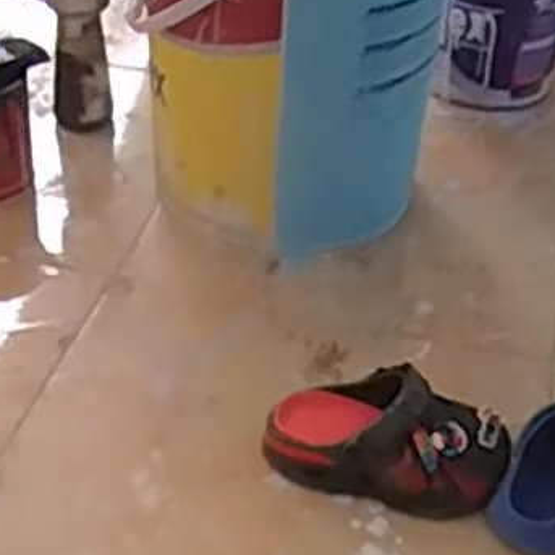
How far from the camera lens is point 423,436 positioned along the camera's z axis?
2.752 ft

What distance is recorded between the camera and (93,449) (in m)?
0.88

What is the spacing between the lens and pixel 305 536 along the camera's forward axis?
823 mm

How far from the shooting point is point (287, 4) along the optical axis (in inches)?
36.47

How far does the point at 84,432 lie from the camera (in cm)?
89.2

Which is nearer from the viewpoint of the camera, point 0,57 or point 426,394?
point 426,394

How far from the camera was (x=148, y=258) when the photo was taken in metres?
1.09

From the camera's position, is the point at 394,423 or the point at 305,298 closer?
the point at 394,423

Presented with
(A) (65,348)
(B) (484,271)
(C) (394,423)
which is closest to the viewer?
(C) (394,423)

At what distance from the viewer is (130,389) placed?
93.2cm

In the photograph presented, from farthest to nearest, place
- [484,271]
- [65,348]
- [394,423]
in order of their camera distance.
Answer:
[484,271], [65,348], [394,423]

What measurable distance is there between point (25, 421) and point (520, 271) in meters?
0.48

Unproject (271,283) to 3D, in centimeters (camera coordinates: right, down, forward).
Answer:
(-0.6, 0.6, 105.5)

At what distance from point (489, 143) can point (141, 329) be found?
50.9cm

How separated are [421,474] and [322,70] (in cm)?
35.6

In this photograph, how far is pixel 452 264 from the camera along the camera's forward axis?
109.8 cm

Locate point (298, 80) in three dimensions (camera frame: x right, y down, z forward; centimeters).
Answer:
(1.8, -16.9, 97.6)

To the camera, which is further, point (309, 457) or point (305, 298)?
point (305, 298)

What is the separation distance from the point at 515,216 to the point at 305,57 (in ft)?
1.09

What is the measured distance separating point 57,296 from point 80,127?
0.28 metres

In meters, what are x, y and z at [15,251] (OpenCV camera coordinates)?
(-0.249, -0.025, 1.088)

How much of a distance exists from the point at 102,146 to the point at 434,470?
592mm

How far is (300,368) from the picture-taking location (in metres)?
0.96
